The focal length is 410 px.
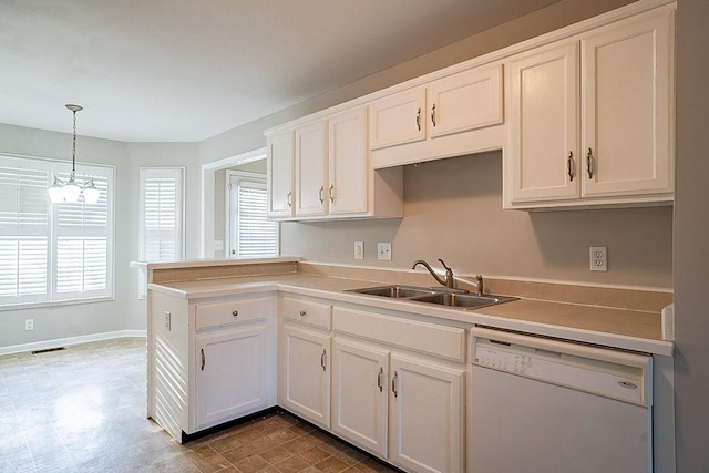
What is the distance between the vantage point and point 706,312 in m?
1.25

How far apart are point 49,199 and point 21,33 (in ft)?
8.91

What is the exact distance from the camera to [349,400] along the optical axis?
2303mm

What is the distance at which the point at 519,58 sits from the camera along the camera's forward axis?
190 cm

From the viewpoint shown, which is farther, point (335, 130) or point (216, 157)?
point (216, 157)

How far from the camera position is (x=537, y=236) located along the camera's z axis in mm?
2158

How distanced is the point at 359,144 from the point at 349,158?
126mm

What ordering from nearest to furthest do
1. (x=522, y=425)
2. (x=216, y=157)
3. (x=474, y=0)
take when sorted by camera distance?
(x=522, y=425) → (x=474, y=0) → (x=216, y=157)

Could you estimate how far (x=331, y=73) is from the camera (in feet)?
10.1

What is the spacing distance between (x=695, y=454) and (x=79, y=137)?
597cm

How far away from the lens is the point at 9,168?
4.41 meters

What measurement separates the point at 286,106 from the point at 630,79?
2.94 meters

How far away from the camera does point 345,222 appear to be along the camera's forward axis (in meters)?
3.29

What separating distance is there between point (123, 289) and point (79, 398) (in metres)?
2.32

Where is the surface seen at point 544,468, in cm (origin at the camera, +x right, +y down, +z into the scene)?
(70, 86, 151)

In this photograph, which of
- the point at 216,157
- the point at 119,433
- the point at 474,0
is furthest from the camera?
the point at 216,157

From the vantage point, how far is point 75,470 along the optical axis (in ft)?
7.16

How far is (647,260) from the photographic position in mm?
1819

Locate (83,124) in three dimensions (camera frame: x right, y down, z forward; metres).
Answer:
(-2.97, -1.23, 4.47)

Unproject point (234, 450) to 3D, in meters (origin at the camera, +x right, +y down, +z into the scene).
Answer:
(-0.70, 1.25, 2.39)

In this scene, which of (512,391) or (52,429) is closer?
(512,391)

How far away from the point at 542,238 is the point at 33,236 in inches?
203

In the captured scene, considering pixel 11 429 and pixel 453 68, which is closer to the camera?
pixel 453 68
